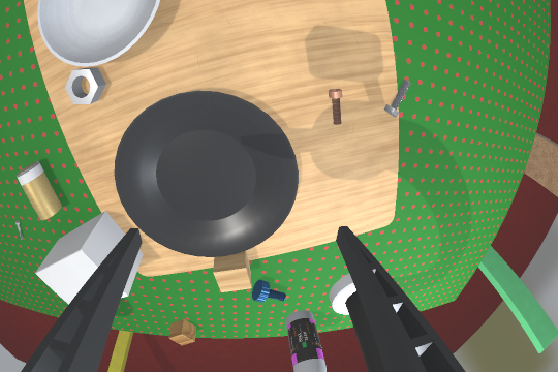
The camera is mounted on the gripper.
Based on this wrist cam shot, is the box @ x=83, y=256 left of where the TCP is now?
yep
Based on this wrist cam shot, is the bolt @ x=264, y=291 left of where the TCP is now?
nope
Based on this wrist cam shot, is the plate @ x=206, y=174 left of where the TCP is now?
yep
Based on this wrist cam shot, is the nut left of where the TCP is now?
yep
Based on this wrist cam shot, is the bolt @ x=336, y=104 left of where the TCP is now?
nope
Based on this wrist cam shot, is the battery left of where the TCP is now?
yep
Which direction and how far sideways to align the fingertips with the bolt @ x=398, y=99? Round it.
right: 15 cm
